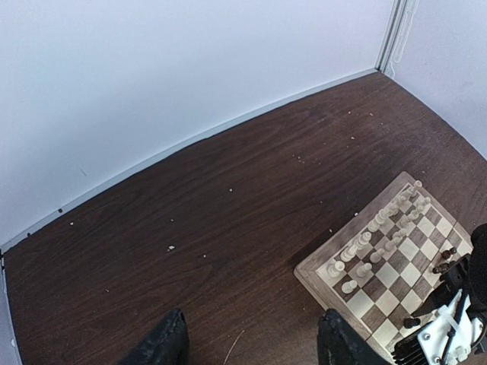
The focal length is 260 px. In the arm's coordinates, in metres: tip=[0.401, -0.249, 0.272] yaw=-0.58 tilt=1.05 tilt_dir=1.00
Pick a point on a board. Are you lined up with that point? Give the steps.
Board: pixel (401, 280)
Going straight down, the gripper lands at: (254, 342)
Error right in the picture ≈ 0.215 m
Error up in the picture ≈ 0.068 m
Picture right, in the arm's axes = (cos(yaw), sin(yaw)) = (cos(-0.58), sin(-0.58)) = (0.836, -0.548)
Picture up, in the arm's axes = (-sin(yaw), cos(yaw)) = (0.548, 0.836)
Move = error right · picture right + error up · picture up = 0.215 · (0.836, -0.548) + 0.068 · (0.548, 0.836) = (0.217, -0.061) m
Goal = tip + move = (0.401, -0.249) + (0.217, -0.061) = (0.618, -0.310) m
Distance to move = √(0.217² + (-0.061)²) = 0.225 m
Lined up (within 0.02 m)? 0.225 ≥ 0.02, so no
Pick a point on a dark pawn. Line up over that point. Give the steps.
Dark pawn: pixel (409, 322)
Going straight down, the gripper lands at: (254, 342)
Error right in the picture ≈ 0.214 m
Error up in the picture ≈ 0.003 m
Picture right, in the arm's axes = (cos(yaw), sin(yaw)) = (cos(-0.58), sin(-0.58)) = (0.836, -0.548)
Picture up, in the arm's axes = (-sin(yaw), cos(yaw)) = (0.548, 0.836)
Move = error right · picture right + error up · picture up = 0.214 · (0.836, -0.548) + 0.003 · (0.548, 0.836) = (0.181, -0.115) m
Goal = tip + move = (0.401, -0.249) + (0.181, -0.115) = (0.582, -0.364) m
Distance to move = √(0.181² + (-0.115)²) = 0.214 m
Lined up to begin with (within 0.02 m)? 0.214 ≥ 0.02, so no
